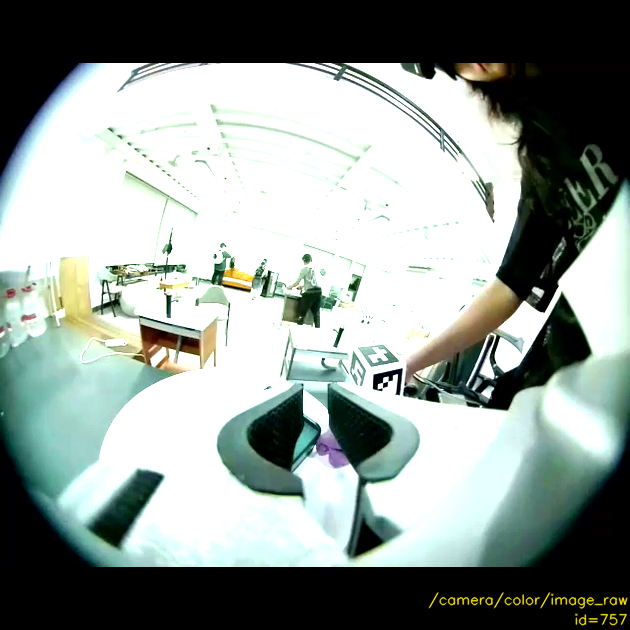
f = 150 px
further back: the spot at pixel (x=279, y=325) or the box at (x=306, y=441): spot at pixel (x=279, y=325)
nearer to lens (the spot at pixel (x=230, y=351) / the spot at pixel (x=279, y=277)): spot at pixel (x=230, y=351)
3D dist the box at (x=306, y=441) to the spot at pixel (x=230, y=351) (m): 2.07
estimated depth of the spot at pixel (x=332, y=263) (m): 4.71
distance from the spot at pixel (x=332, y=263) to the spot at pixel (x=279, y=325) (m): 2.74
